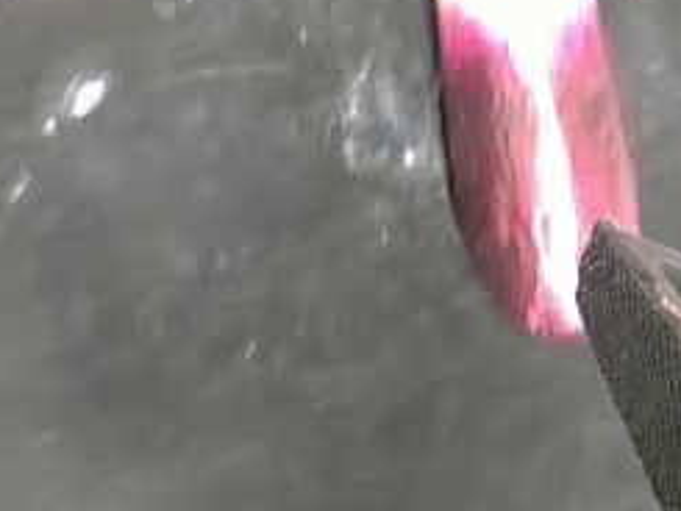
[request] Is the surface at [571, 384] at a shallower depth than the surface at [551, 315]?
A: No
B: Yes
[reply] A
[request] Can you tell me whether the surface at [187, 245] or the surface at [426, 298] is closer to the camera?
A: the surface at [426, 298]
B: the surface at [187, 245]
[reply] B
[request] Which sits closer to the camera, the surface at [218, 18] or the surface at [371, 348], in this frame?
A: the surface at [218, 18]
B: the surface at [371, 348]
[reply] A
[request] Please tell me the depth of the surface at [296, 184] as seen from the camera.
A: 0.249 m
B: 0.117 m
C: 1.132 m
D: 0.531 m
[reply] A
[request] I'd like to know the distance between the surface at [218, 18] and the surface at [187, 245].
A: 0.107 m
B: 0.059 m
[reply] B
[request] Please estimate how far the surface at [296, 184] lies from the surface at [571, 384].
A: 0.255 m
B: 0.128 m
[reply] B
